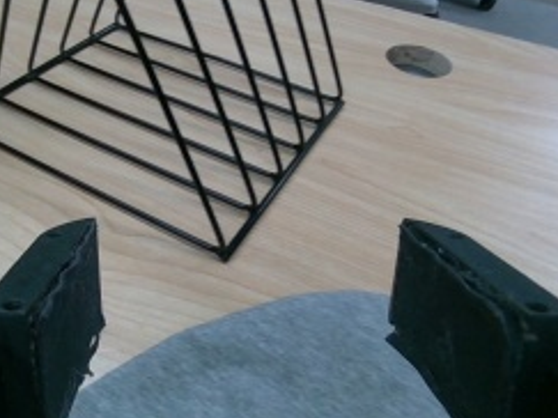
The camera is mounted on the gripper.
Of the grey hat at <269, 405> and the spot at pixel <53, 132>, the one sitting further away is the spot at pixel <53, 132>.
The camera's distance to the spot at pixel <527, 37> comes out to 186.2 cm.
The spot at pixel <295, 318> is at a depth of 21.1 cm.
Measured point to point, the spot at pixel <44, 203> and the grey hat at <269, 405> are 15.0 cm apart.
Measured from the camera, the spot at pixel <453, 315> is 8.6 cm away.
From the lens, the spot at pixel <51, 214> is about 23.8 cm away.
